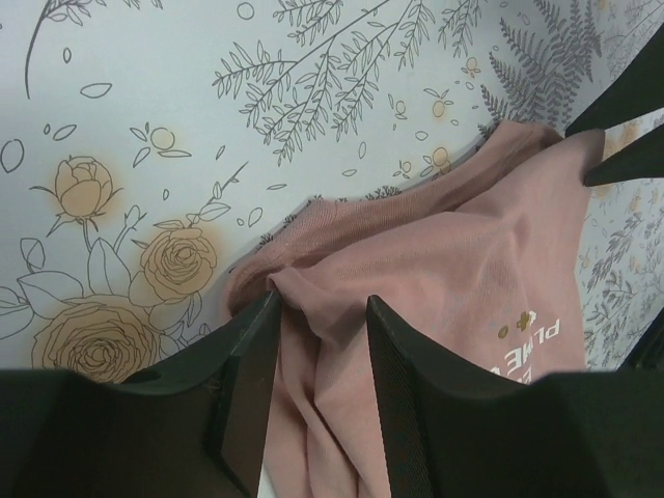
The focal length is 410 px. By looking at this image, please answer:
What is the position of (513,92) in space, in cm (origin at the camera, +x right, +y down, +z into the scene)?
(11.1, -9.4, 23.8)

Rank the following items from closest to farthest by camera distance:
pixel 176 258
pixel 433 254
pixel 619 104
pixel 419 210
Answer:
pixel 176 258
pixel 433 254
pixel 419 210
pixel 619 104

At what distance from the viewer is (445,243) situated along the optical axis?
17.6 centimetres

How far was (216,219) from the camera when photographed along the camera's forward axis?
0.153 metres

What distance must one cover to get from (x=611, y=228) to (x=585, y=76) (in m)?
0.142

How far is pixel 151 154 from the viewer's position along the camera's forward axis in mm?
136

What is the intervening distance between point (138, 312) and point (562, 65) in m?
0.288

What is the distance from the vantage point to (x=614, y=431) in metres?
0.030

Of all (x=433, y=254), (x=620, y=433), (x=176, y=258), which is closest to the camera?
(x=620, y=433)

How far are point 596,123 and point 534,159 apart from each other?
6.8cm

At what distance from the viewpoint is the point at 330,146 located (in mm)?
175

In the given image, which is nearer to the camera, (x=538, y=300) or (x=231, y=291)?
(x=231, y=291)

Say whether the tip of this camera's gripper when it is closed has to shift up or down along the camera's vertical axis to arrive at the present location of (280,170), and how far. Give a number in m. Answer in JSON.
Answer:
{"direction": "up", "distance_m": 0.051}

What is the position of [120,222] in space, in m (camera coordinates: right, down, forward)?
(-0.068, -0.010, 0.135)

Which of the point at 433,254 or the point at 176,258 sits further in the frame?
the point at 433,254

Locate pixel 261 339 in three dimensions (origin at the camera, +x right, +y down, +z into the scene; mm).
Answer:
(-17, 24, 111)

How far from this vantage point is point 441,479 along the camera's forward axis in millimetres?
61

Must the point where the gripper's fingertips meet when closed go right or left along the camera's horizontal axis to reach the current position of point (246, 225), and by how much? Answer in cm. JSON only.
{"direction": "left", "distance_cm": 2.9}

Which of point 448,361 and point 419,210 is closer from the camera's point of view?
point 448,361

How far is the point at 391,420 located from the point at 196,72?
12.6 centimetres

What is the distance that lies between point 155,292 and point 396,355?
96 millimetres

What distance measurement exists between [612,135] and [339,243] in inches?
10.94

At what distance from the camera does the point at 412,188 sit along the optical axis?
0.207 m

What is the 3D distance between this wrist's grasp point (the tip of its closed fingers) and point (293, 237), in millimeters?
31

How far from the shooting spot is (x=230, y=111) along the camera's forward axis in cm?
14.8

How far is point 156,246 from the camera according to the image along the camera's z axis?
5.63 inches

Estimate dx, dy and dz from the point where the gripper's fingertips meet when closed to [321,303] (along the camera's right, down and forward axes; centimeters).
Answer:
(0.0, 0.1, 0.3)
